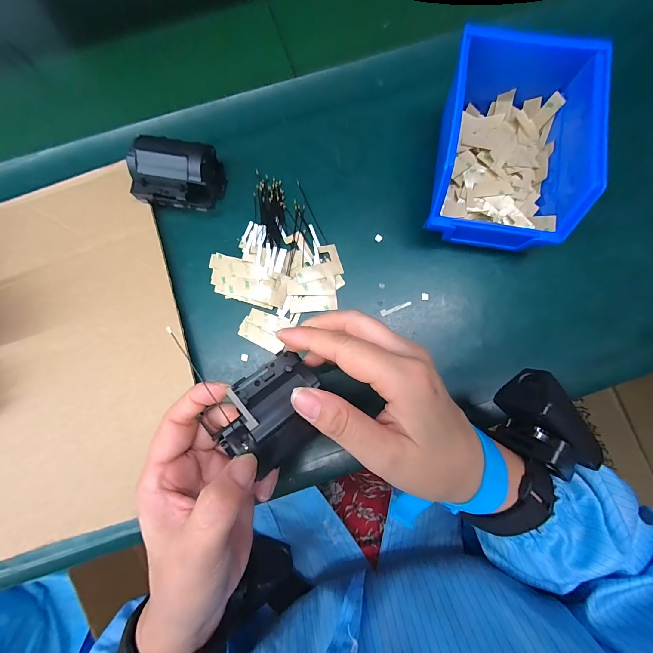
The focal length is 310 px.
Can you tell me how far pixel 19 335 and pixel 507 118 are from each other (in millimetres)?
475

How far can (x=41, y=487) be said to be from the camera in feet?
0.828

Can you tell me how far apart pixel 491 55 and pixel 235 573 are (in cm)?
41.9

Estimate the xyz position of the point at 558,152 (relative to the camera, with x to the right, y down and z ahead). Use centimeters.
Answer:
(18.9, -14.1, 25.2)

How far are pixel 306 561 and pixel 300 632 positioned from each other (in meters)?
0.091

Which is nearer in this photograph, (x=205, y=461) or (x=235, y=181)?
(x=205, y=461)

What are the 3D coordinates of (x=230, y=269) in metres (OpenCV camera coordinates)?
(-0.084, -0.050, 0.271)

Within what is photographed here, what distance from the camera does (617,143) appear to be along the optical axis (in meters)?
0.298

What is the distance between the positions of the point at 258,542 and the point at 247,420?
0.398 feet

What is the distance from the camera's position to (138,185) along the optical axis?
0.874 ft

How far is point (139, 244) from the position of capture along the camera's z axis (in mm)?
268

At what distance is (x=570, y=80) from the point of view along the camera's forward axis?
25.0cm

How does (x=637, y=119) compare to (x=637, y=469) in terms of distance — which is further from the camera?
(x=637, y=469)

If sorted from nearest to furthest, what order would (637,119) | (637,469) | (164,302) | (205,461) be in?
(205,461) → (164,302) → (637,119) → (637,469)

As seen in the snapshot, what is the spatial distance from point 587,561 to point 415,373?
152 mm

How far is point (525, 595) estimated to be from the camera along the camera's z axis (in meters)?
0.201

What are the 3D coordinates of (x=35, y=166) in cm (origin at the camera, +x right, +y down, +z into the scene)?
(-26.9, -14.8, 28.6)

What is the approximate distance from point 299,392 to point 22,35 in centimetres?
61.4

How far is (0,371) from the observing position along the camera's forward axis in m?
0.267

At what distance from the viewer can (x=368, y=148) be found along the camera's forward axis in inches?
11.42

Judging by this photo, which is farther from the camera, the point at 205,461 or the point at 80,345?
the point at 80,345

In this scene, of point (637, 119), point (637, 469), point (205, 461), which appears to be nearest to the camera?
point (205, 461)

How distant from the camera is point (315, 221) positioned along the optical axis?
28.4 centimetres
